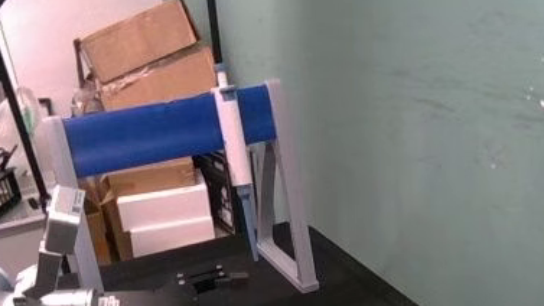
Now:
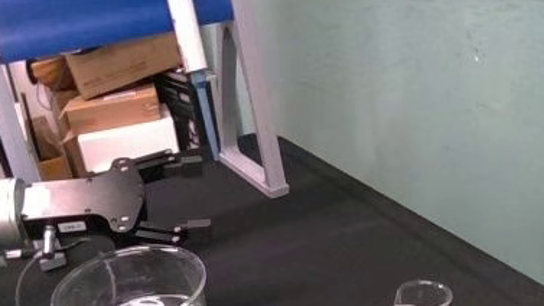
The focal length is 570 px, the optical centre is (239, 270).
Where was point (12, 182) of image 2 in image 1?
[89, 294]
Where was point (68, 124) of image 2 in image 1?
[108, 186]
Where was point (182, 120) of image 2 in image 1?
[215, 186]
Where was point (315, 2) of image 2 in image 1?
[345, 95]
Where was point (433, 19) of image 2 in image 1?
[454, 127]
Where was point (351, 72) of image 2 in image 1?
[377, 162]
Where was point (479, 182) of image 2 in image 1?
[495, 275]
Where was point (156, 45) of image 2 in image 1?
hidden
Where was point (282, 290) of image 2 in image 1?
out of view
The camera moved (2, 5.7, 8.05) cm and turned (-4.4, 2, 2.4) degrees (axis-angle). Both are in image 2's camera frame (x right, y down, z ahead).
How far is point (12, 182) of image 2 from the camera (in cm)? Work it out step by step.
In image 1: (89, 294)
Lens distortion: small
With the camera's turn undone = (89, 294) rotated by (4.4, -2, -2.4) degrees = (68, 257)
Shift in y = 257 - 182 = 75 px
Pixels from centre = 257 - 270 = -13 px
Depth = (focal length * move down - pixels from centre * move ahead) / shift = (570 * 5.7 - (-13) * 8.05) / 75 = (3249 - (-104.65)) / 75 = 3353.65 / 75 = 44.7 cm
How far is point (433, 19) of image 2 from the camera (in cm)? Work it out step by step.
In image 1: (454, 127)
Lens distortion: small
With the camera's turn undone = (454, 127) rotated by (4.4, -2, -2.4) degrees = (429, 73)
Shift in y = 73 - 19 = 54 px
Pixels from centre = 73 - 270 = -197 px
Depth = (focal length * move down - pixels from centre * move ahead) / shift = (570 * 5.7 - (-197) * 8.05) / 54 = (3249 - (-1585.85)) / 54 = 4834.85 / 54 = 89.5 cm
